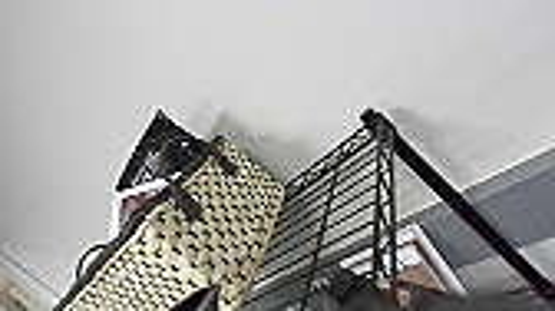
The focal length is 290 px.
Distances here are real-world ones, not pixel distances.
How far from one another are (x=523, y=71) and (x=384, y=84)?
0.604 feet

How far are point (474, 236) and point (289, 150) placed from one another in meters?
0.37

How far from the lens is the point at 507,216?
472 mm

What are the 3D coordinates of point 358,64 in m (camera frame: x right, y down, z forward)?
(0.148, -0.156, 0.479)

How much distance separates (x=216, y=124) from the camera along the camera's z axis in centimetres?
62.9

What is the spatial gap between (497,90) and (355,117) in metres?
0.21

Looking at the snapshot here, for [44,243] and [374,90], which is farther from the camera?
[44,243]

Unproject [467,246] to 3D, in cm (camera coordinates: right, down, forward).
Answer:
(36.4, 16.2, 52.8)

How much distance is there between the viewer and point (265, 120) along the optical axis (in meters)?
0.59

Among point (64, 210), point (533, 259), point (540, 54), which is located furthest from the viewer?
point (64, 210)

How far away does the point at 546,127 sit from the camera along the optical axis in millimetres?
427

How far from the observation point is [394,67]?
0.46 metres

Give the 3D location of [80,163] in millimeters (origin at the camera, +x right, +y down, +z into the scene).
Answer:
(-566, 17, 862)

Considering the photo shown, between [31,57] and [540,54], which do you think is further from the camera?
[31,57]

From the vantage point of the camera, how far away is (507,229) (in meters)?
0.48

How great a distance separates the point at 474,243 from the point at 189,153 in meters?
0.55

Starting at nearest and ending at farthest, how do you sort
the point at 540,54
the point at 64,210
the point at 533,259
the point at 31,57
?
the point at 540,54 → the point at 533,259 → the point at 31,57 → the point at 64,210

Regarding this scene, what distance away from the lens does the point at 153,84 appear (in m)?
0.64

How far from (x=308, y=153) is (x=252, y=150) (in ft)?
0.41

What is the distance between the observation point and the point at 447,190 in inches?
18.25

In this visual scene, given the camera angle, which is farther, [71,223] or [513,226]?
[71,223]

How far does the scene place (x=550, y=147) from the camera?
432 millimetres

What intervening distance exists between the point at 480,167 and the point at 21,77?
3.569 feet
